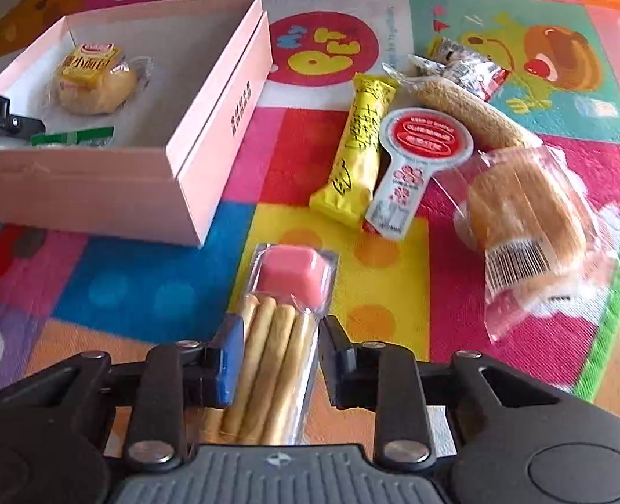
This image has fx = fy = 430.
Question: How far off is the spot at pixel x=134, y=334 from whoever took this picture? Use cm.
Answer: The depth is 20.3 centimeters.

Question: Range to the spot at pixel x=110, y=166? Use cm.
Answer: About 19.0 centimeters.

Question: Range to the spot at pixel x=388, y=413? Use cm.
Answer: 7.0 centimeters.

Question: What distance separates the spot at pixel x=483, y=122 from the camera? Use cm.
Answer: The spot at pixel x=483, y=122 sits about 25.8 centimeters away.

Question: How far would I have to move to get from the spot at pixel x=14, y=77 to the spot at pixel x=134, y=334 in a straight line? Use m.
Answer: Around 0.245 meters, point to point.

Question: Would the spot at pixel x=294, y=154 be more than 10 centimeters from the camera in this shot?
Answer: Yep

